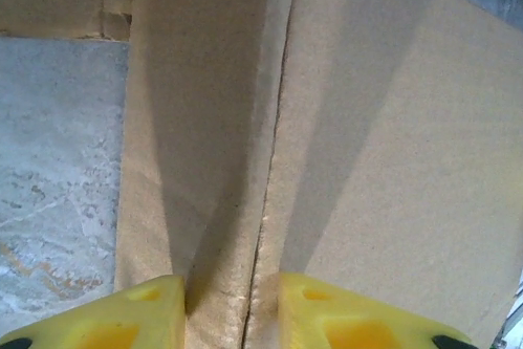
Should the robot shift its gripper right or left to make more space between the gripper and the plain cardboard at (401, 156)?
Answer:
left
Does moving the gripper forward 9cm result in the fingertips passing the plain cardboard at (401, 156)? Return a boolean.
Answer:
True
